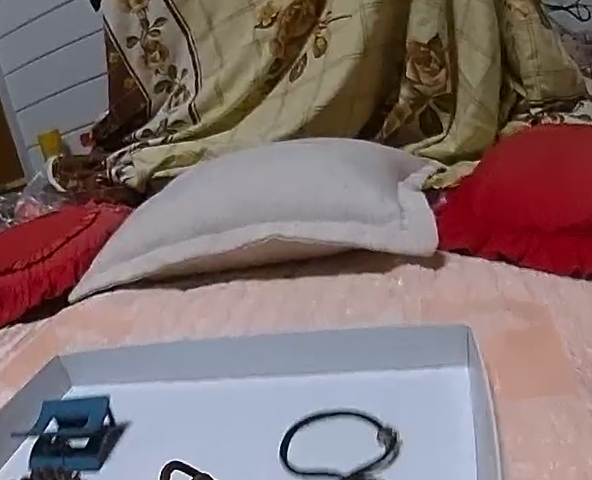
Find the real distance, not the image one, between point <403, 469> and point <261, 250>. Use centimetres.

31.9 centimeters

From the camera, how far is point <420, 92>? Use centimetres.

100.6 centimeters

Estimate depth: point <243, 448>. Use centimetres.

29.8 centimeters

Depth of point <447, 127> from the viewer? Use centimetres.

105.3 centimeters

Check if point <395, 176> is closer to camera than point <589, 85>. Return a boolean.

true

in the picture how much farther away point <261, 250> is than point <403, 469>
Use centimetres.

28.5 centimeters

